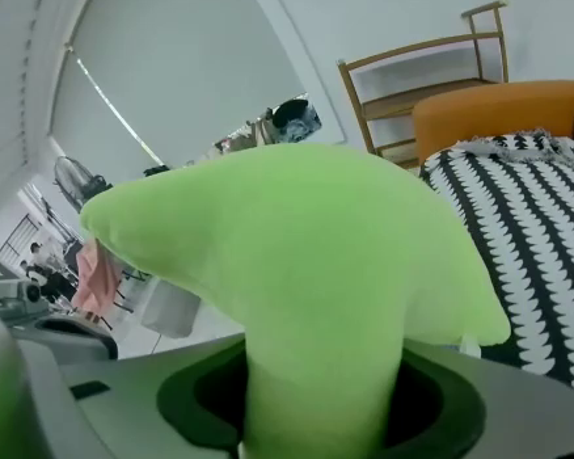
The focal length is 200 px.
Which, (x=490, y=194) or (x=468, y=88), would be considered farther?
(x=468, y=88)

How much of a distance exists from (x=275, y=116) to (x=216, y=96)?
0.522 meters

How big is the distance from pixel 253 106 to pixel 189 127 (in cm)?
65.8

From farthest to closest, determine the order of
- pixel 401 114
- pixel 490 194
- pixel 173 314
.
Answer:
pixel 173 314, pixel 401 114, pixel 490 194

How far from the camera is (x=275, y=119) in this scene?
4.022 feet

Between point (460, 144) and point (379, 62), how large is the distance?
0.796 meters

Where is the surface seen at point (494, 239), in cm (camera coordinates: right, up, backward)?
(35.0, -1.4, -23.0)

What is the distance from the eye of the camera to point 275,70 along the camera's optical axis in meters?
1.087

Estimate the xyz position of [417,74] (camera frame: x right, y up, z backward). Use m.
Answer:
(0.648, 0.834, -0.754)

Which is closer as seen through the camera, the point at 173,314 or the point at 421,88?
the point at 421,88

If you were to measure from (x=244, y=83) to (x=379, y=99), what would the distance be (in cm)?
89.0

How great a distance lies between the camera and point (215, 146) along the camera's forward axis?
164.7cm

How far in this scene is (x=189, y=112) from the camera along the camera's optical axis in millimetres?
1460

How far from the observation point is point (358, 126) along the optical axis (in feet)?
3.514

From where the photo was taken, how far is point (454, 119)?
1.150 feet

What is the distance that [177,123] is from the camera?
157.0 cm

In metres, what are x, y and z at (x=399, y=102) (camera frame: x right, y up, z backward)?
(0.500, 0.601, -0.748)

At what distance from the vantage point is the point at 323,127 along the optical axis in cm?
114.3

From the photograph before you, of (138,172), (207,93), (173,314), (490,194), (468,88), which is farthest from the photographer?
(138,172)

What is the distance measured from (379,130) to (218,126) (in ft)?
3.987

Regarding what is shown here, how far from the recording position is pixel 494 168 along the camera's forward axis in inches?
11.47

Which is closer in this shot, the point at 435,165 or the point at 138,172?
the point at 435,165

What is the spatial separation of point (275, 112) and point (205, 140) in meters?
0.773
